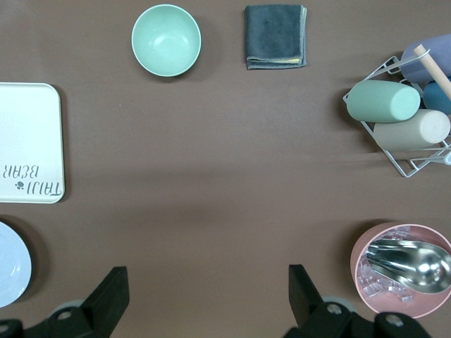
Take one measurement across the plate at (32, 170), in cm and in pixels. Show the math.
Real span ≈ 26.5 cm
Opposite edges: (32, 83), (32, 202)
Apparent span = 202 - 83 = 119 px
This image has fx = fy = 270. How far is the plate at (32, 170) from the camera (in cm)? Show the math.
Depth = focal length × real span / apparent span = 270 × 26.5 / 119 = 60.1 cm
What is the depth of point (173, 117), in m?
0.591
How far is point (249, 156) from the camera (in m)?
0.596
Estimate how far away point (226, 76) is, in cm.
57.8
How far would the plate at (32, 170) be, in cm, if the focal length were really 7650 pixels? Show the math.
Depth = focal length × real span / apparent span = 7650 × 26.5 / 119 = 1703.6 cm
